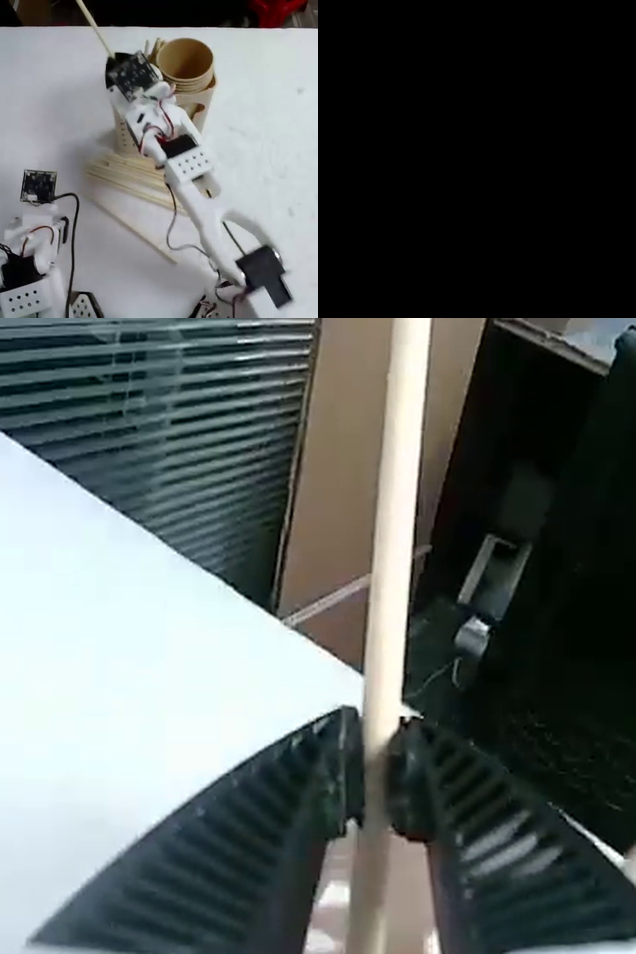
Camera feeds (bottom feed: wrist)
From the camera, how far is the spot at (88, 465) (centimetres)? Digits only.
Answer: 91.3
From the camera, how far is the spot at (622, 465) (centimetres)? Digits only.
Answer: 46.4
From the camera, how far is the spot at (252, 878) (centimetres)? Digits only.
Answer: 9.8
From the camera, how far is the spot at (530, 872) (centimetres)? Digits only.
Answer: 9.6
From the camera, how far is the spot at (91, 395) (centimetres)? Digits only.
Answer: 87.4
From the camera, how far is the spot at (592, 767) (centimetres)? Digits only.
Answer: 59.9
